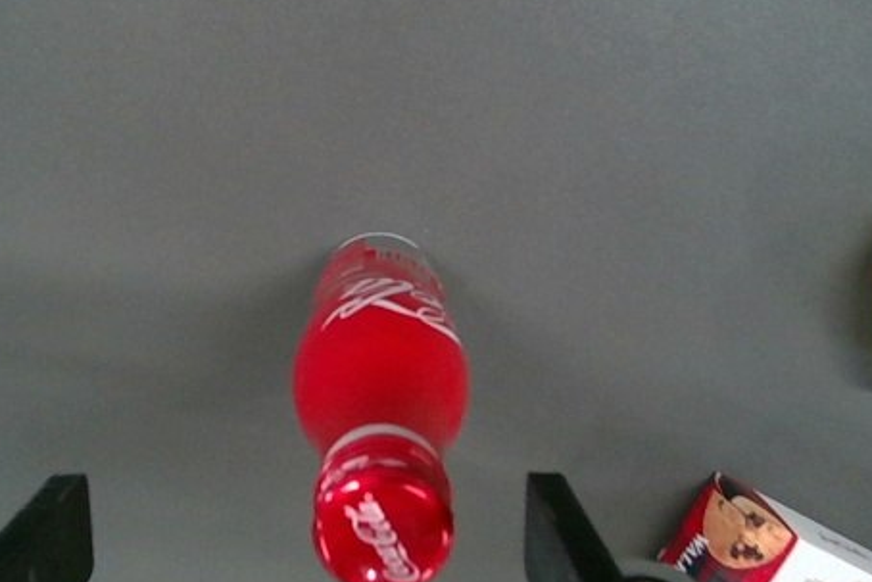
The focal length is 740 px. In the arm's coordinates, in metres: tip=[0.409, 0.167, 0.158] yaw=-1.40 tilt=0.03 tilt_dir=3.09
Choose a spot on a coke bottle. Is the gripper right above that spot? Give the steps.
Coke bottle: pixel (383, 387)
Where the gripper would land: (310, 420)
Offset right in the picture ~ 0.019 m
Offset up in the picture ~ 0.009 m
Picture right, in the arm's axes = (cos(yaw), sin(yaw)) = (cos(-1.40), sin(-1.40)) = (0.170, -0.985)
Picture up, in the arm's axes = (-sin(yaw), cos(yaw)) = (0.985, 0.170)
Move = offset right * picture right + offset up * picture up = 0.019 * (0.170, -0.985) + 0.009 * (0.985, 0.170) = (0.012, -0.017) m
Target = tip + move = (0.409, 0.167) + (0.012, -0.017) = (0.421, 0.150) m
Distance to move = sqrt(0.012**2 + (-0.017)**2) = 0.021 m
Lined up (within 0.02 m)? 0.021 >= 0.02, so no
